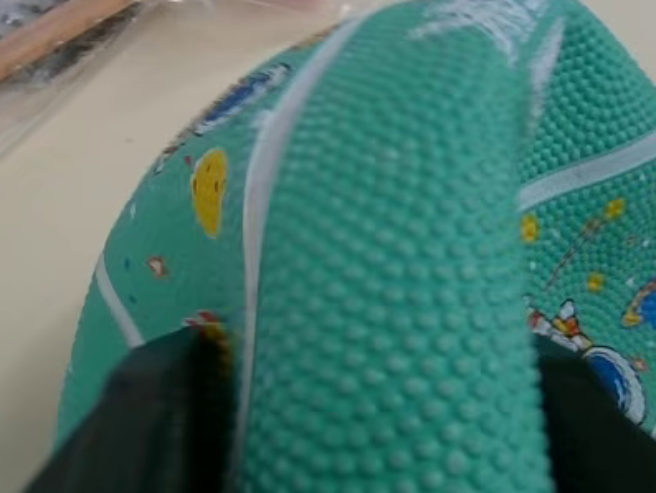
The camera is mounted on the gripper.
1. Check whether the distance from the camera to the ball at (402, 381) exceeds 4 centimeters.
yep
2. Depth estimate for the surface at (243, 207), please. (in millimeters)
around 82 millimeters
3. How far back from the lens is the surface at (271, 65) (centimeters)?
around 10.4 centimeters
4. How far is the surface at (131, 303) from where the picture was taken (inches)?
around 4.6 inches
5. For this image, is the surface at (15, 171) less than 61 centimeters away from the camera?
yep
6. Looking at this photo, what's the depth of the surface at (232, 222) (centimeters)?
around 8.5 centimeters
